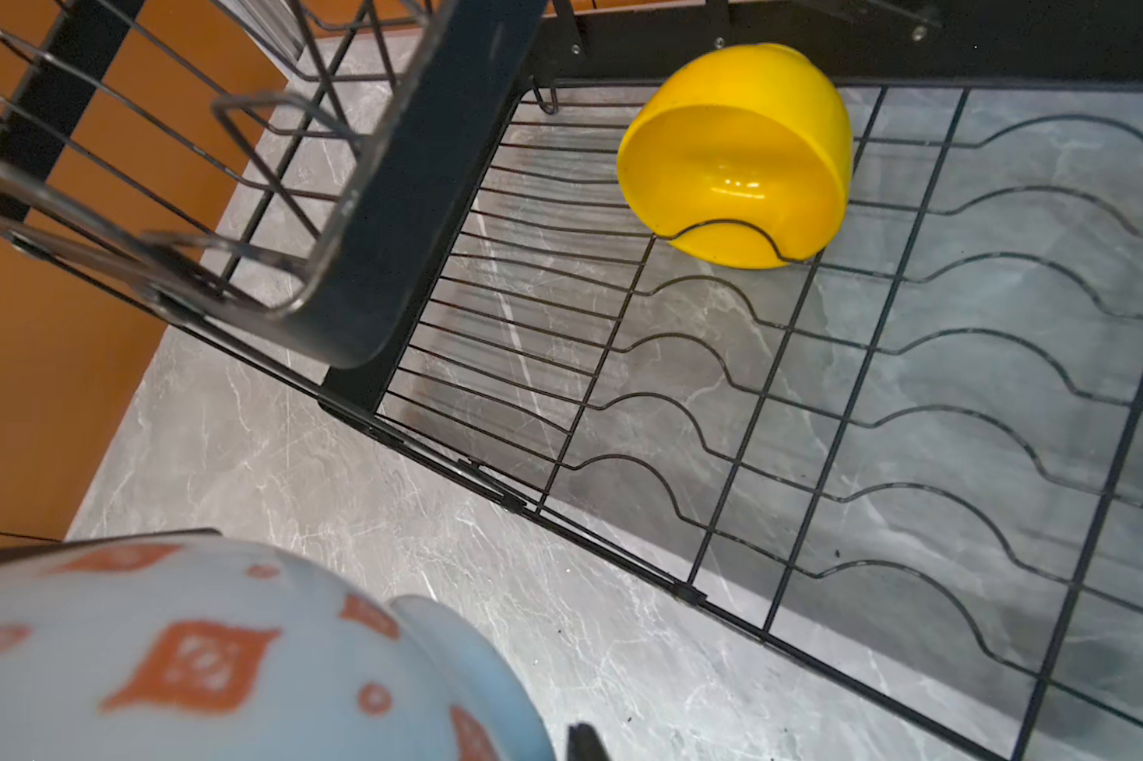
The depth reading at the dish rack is 246 mm.
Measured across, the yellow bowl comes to 105 mm.
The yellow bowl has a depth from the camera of 281 mm.
